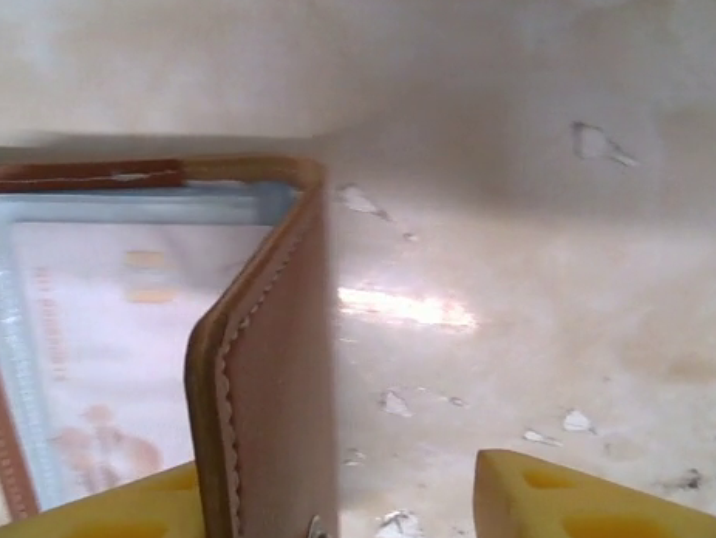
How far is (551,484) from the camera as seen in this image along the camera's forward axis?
0.079 metres

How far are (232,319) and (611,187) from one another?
3.92 inches

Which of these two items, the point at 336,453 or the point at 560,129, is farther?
the point at 336,453

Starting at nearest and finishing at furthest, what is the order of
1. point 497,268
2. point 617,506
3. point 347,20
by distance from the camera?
1. point 617,506
2. point 347,20
3. point 497,268

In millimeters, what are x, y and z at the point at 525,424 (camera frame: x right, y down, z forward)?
(43, 40, 158)

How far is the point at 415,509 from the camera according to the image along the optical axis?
0.556ft

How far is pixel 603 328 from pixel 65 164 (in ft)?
0.420

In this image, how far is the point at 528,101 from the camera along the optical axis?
0.409 feet

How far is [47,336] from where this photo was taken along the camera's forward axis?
14.5 cm

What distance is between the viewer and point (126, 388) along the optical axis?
151 mm

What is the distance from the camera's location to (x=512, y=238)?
0.137m

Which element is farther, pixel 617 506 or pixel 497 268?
pixel 497 268

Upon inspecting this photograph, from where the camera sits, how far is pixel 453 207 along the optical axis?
0.134 meters

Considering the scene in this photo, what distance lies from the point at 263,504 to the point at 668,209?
10.9cm

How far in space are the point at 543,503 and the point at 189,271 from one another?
0.094m

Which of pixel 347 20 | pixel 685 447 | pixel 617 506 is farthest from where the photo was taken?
pixel 685 447

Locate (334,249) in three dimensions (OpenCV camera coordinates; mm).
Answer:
(-5, -4, 138)

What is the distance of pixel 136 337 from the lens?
145 mm

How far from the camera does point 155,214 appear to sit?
0.133 meters

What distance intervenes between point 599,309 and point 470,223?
39 mm

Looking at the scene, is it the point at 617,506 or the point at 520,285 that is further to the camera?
the point at 520,285

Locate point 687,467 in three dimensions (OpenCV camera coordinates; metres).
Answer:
(0.089, 0.054, 0.165)
